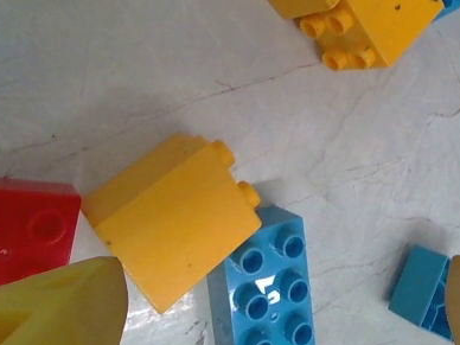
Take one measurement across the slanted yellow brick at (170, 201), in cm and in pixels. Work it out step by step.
True span ~ 4.2 cm
Endpoints: (138, 158), (218, 263)
Span in the image = sqrt((218 - 138)**2 + (263 - 158)**2) = 132 px
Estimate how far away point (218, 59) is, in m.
0.17
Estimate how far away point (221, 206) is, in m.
0.14
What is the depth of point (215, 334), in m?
0.17
